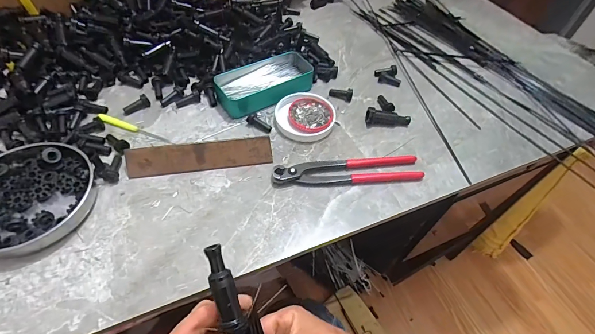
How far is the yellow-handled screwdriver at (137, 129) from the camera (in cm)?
44.7
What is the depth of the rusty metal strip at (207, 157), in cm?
41.3
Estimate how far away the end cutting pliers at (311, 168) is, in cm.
42.3
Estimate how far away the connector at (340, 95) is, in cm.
52.0
